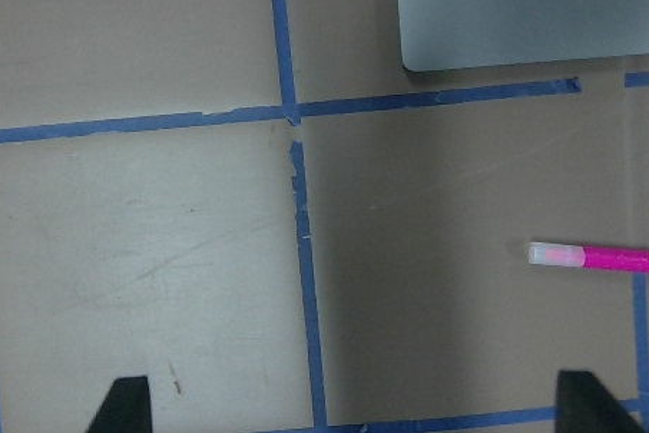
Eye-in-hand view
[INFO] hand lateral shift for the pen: 22 cm to the right
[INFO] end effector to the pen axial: 31 cm
